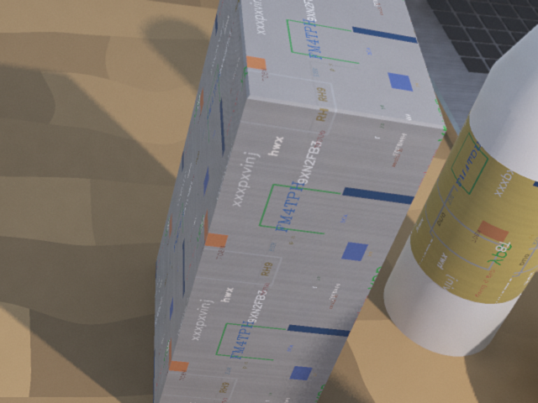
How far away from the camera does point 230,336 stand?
1.170 feet

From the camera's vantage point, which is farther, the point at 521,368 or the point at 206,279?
the point at 521,368

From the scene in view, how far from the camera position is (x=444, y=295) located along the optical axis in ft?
1.447

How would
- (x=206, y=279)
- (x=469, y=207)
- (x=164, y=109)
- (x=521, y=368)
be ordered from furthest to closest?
(x=164, y=109) → (x=521, y=368) → (x=469, y=207) → (x=206, y=279)

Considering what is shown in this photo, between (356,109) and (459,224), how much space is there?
147mm

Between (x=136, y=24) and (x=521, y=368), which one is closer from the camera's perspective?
(x=521, y=368)

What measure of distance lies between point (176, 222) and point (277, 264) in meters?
0.084

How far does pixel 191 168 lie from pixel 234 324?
0.068m

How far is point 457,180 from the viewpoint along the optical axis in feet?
1.358

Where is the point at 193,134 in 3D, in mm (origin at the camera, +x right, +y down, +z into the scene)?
(-31, -27, 386)

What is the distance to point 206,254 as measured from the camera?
0.325 meters

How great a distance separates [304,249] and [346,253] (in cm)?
1.5

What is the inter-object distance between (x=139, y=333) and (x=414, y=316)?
0.433 feet

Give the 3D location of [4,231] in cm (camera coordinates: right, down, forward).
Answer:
(-12.6, 1.4, 45.3)

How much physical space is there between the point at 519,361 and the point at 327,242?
0.635 ft

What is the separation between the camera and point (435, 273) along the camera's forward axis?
0.439 meters

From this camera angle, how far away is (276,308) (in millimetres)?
347

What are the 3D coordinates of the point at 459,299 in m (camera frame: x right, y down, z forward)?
(0.088, 0.045, 0.439)

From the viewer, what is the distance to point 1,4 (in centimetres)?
58.7

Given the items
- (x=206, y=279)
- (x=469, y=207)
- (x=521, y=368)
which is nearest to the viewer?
(x=206, y=279)

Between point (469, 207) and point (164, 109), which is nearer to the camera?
point (469, 207)

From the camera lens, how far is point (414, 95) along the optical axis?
30.3 cm

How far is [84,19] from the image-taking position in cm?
59.7
